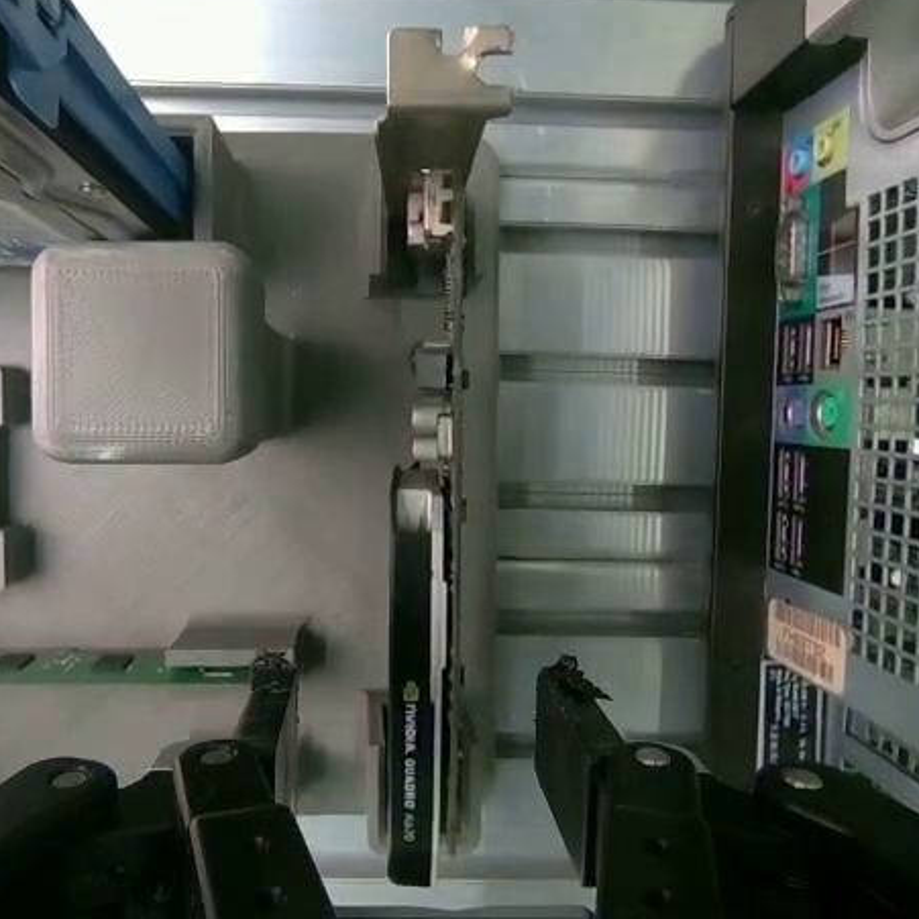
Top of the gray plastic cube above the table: 14.7 cm
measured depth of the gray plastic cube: 10.3 cm
